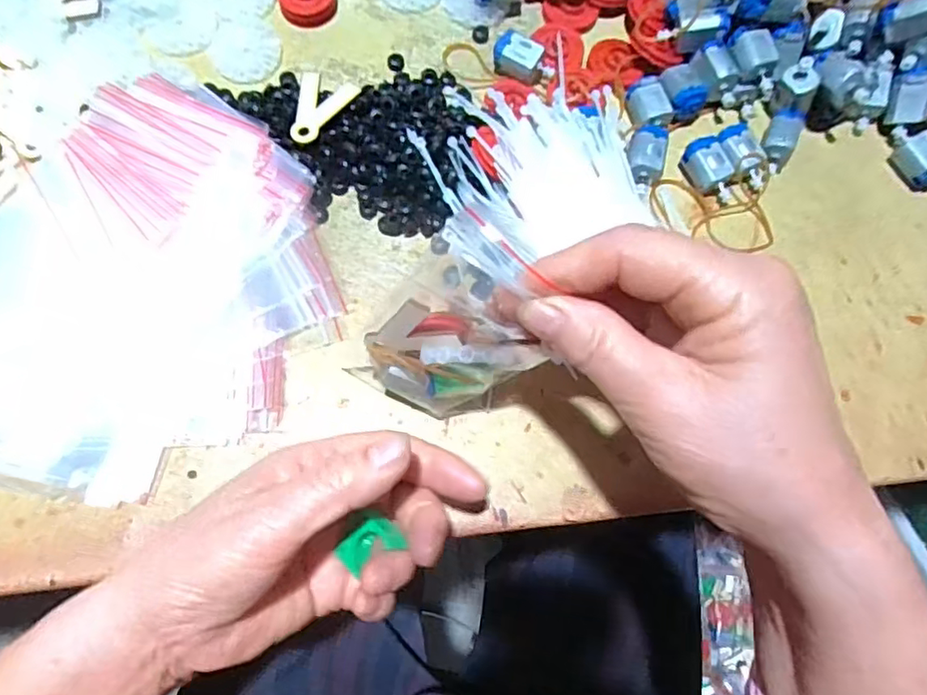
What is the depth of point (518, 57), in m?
0.327
